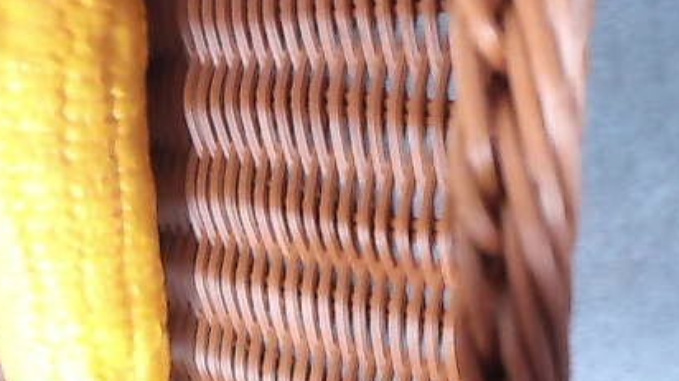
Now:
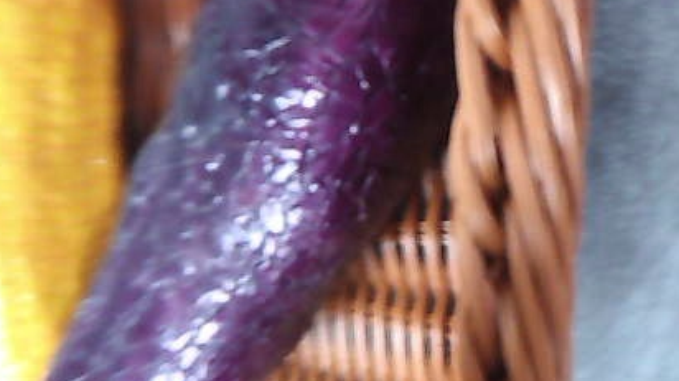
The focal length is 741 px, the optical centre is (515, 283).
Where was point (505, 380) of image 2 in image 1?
moved
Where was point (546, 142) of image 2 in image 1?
moved
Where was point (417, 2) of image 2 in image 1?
out of view
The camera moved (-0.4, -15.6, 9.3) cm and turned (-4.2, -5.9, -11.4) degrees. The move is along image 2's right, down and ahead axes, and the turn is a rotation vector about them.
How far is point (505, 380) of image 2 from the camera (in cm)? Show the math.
Match in image 1: it moved, so can't triangulate
Depth by eye ≈ 8.9 cm
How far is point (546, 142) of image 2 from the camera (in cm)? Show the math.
Match in image 1: it moved, so can't triangulate
Depth by eye ≈ 8.2 cm
